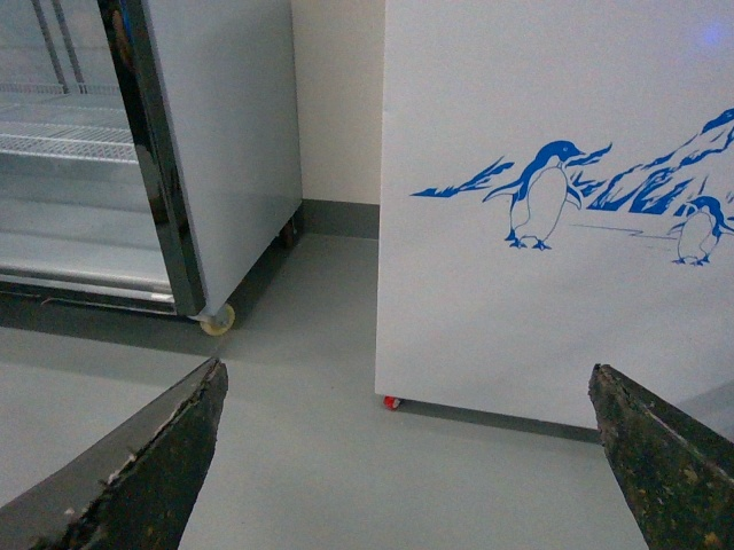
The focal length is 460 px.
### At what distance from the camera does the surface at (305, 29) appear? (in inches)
About 40.9 inches.

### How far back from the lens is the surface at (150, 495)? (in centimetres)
About 7.2 centimetres.

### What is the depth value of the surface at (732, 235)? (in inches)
About 17.1 inches.

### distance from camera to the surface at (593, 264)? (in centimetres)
About 48.3 centimetres.

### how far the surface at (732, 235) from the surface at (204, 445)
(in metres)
About 0.522 metres.

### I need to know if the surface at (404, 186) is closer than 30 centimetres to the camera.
No.

